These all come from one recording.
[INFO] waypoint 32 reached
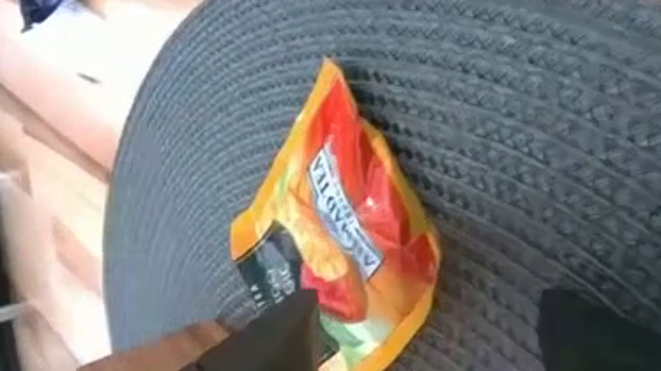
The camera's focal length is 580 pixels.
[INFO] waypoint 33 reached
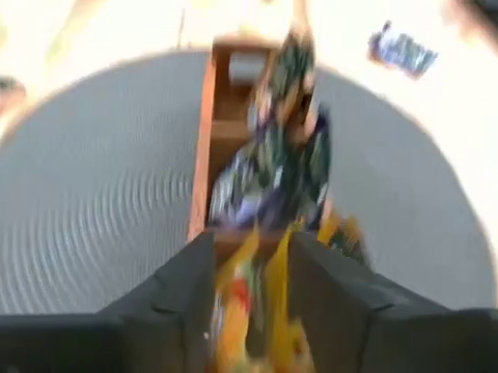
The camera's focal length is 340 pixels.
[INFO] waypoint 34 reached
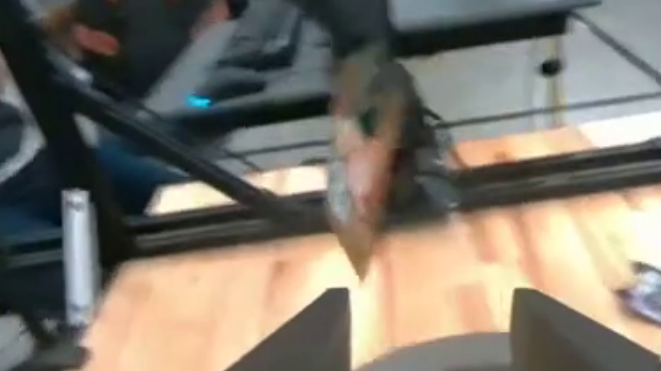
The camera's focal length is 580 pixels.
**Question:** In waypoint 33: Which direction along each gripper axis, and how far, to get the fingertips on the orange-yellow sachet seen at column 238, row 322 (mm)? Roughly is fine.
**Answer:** Left 4 mm / down 51 mm / forward 21 mm

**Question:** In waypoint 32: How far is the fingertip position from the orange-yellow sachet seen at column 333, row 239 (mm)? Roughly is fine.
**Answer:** 32 mm

